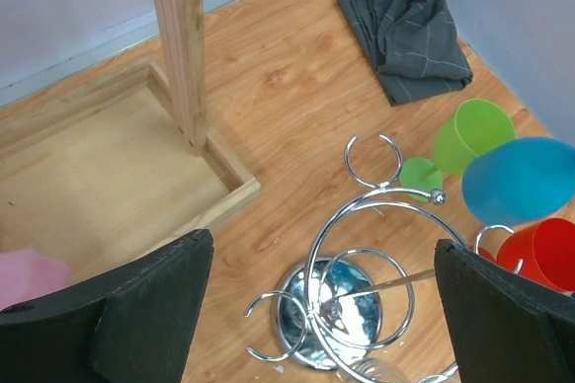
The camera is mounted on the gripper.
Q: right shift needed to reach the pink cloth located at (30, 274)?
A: no
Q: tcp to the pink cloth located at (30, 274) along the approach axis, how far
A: 2.8 inches
